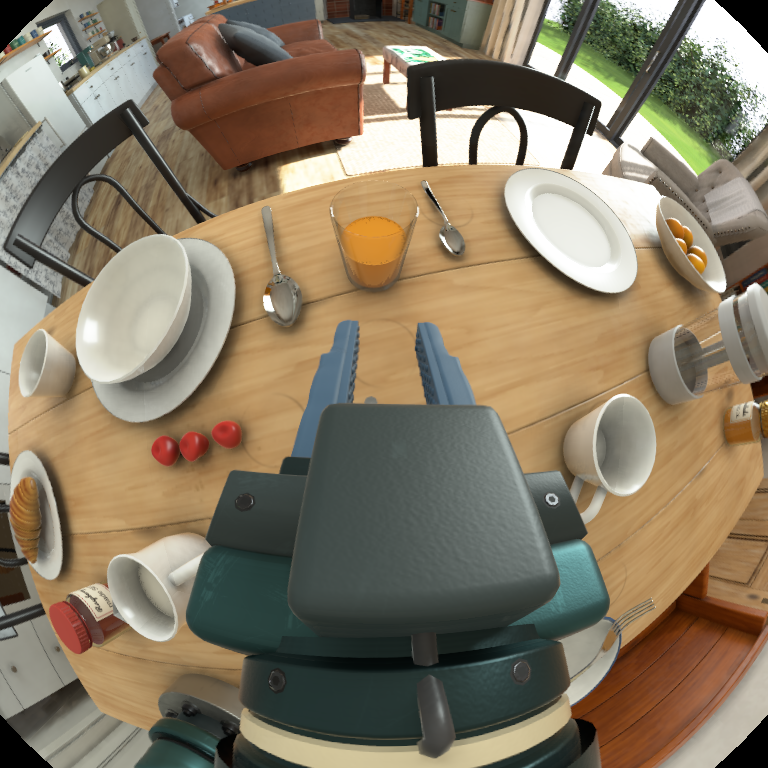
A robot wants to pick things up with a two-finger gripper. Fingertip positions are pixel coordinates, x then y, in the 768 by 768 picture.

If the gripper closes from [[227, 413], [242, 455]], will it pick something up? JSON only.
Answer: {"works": true}

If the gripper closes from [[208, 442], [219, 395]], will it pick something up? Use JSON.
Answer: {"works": false, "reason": "slips"}

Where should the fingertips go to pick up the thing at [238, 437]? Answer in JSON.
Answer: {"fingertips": [[230, 460], [236, 410]]}

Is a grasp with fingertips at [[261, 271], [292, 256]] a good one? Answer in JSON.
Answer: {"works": true}

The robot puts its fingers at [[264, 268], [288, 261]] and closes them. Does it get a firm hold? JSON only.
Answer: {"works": true}

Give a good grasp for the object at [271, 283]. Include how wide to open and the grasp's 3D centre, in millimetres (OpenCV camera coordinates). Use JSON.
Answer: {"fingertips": [[264, 269], [289, 262]], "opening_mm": 29, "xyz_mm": [-117, -129, 302]}

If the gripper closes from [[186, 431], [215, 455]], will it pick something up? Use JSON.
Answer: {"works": true}

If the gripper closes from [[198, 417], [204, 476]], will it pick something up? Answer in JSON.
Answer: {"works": true}

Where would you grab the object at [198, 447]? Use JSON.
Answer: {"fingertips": [[198, 472], [200, 422]]}

